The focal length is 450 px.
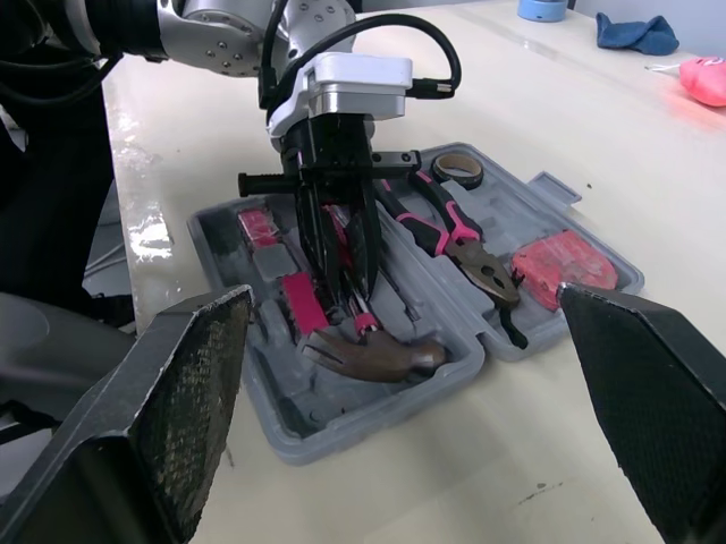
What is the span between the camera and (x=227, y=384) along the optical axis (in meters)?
0.086

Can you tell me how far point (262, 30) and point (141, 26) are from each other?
79 millimetres

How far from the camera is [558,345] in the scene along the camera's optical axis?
0.253m

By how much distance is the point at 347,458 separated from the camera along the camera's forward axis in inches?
8.15

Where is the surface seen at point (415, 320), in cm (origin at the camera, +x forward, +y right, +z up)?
(25.7, 3.1, -2.8)

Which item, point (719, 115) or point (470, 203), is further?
point (719, 115)

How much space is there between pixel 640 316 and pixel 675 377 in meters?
0.012

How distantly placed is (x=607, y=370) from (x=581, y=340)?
0.45 inches

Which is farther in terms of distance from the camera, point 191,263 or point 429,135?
point 429,135

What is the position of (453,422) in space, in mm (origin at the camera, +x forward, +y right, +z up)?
(221, 46, -76)

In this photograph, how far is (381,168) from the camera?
0.264 meters

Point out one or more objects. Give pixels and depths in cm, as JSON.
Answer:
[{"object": "tape roll", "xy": [461, 167], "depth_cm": 36.7}, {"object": "red tape measure", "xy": [563, 262], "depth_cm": 28.2}]

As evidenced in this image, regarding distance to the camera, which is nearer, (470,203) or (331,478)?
(331,478)

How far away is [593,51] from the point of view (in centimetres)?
65.1

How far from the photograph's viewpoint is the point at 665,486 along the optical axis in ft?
0.224

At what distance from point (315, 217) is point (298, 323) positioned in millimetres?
64

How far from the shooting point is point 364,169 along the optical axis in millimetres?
254

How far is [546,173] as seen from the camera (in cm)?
35.3
